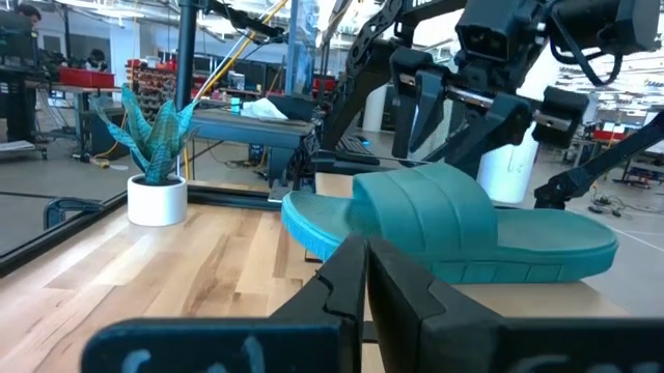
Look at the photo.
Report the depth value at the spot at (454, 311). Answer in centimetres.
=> 5.9 cm or so.
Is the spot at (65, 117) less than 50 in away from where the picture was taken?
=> No.
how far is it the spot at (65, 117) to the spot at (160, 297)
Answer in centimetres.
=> 402.2 cm
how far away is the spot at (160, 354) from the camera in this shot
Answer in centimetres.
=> It's about 3.5 cm away.
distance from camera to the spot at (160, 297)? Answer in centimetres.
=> Maybe 33.9 cm.
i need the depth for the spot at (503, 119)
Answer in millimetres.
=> Its depth is about 287 mm.
